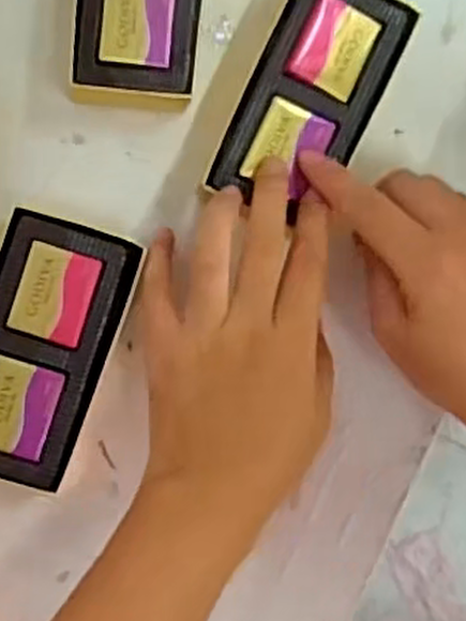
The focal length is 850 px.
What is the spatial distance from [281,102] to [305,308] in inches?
3.74

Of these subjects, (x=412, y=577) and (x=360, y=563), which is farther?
(x=412, y=577)

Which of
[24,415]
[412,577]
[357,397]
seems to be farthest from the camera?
[412,577]

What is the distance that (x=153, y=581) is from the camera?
0.308 metres

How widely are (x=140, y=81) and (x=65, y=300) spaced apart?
0.333ft

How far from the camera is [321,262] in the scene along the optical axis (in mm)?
357

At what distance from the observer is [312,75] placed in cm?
37.7

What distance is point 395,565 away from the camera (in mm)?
1185

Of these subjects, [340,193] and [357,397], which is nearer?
[340,193]

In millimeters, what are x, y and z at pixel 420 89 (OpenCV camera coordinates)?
(90, -107, 421)

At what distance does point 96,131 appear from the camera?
39.2 cm

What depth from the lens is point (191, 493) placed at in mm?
330

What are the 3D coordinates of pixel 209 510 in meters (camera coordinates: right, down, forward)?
(-0.010, 0.076, 0.331)

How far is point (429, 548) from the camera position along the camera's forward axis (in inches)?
46.61

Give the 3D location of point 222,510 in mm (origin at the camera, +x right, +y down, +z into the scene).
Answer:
(-5, 77, 333)

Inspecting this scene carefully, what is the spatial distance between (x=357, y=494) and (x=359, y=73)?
0.195m

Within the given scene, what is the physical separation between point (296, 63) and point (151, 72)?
0.064 metres

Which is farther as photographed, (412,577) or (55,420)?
(412,577)

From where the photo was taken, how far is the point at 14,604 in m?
0.386

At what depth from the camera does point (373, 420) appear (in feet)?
1.370

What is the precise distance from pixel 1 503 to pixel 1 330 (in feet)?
0.286

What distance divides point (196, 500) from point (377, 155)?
188 millimetres

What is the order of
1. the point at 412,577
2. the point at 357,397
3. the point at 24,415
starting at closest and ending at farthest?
the point at 24,415 → the point at 357,397 → the point at 412,577
